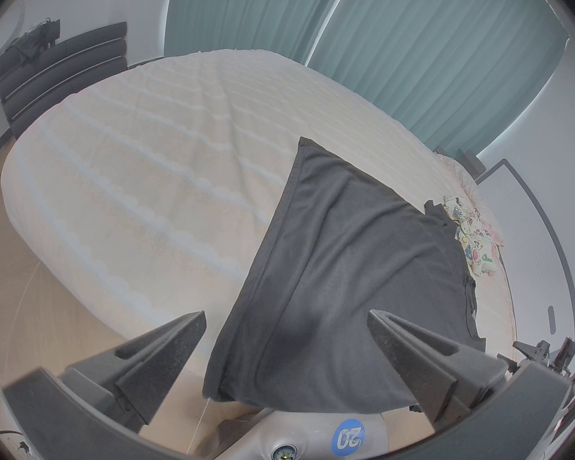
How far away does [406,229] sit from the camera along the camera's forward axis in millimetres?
333

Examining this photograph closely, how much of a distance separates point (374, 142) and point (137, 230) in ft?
2.17

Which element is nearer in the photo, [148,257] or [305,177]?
[148,257]

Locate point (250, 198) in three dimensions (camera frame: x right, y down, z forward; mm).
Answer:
(-49, -41, 229)

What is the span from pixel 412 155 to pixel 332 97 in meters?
0.45

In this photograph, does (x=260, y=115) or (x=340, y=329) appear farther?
(x=260, y=115)

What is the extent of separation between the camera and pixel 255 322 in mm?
156

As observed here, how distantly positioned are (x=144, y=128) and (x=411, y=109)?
180.4cm

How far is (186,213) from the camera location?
0.610ft

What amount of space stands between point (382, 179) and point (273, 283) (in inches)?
15.41

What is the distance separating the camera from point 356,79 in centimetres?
110.9

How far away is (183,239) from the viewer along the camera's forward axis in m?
0.17

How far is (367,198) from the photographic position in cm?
32.1

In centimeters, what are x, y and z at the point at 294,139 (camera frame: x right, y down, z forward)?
(1.5, -18.7, 34.3)

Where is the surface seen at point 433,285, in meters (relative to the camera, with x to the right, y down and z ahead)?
(0.295, 0.112, 0.287)

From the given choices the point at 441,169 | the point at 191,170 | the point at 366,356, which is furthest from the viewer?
the point at 441,169

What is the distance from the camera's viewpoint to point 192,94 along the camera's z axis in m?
0.31

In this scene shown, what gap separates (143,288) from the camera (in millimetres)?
134

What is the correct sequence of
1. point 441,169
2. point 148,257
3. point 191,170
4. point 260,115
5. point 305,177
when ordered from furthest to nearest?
point 441,169 > point 260,115 > point 305,177 > point 191,170 > point 148,257

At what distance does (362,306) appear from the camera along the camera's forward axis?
20.4 centimetres

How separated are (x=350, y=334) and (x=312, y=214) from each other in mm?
162

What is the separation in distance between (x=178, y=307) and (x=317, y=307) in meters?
0.14

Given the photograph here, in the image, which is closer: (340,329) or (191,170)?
(340,329)
